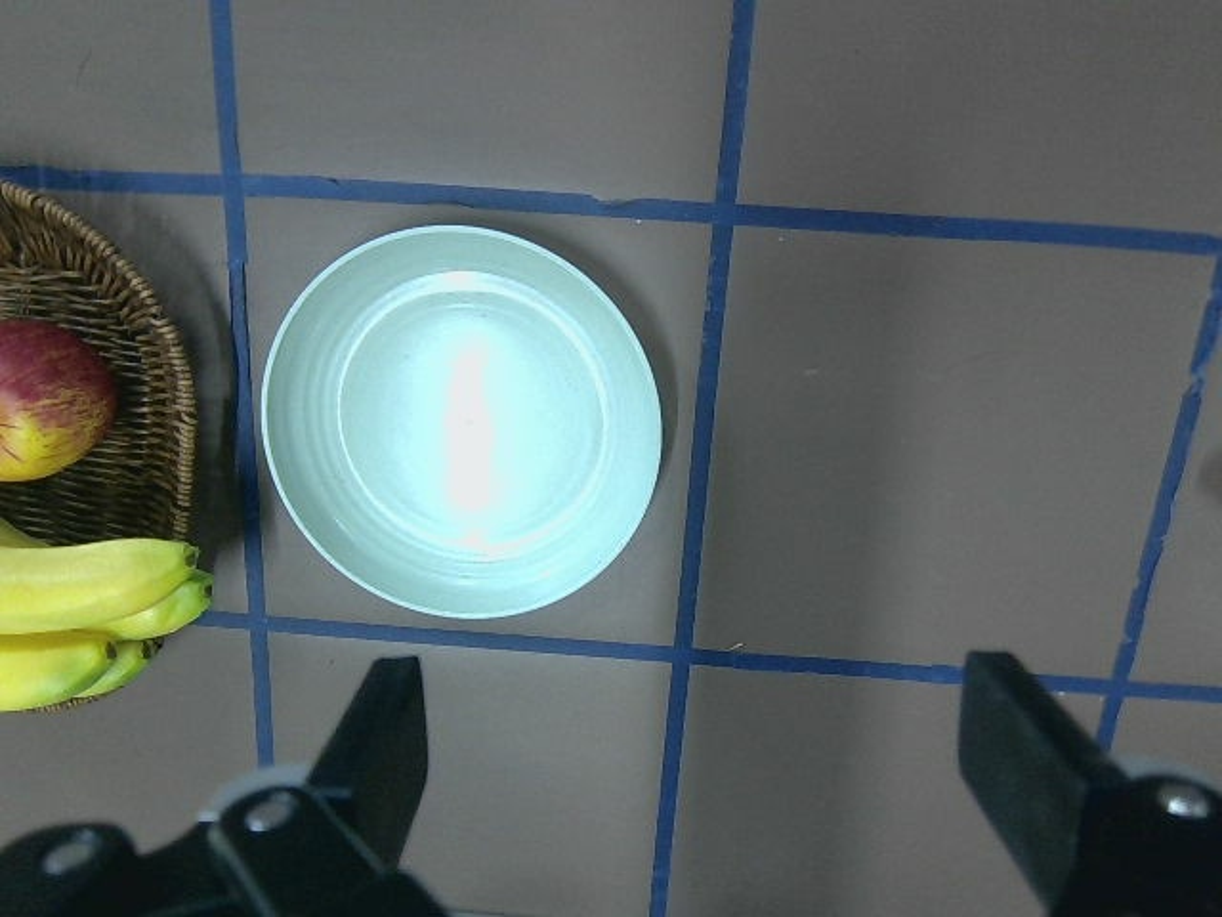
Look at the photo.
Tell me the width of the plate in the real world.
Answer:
~19.5 cm
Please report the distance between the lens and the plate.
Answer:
~45.2 cm
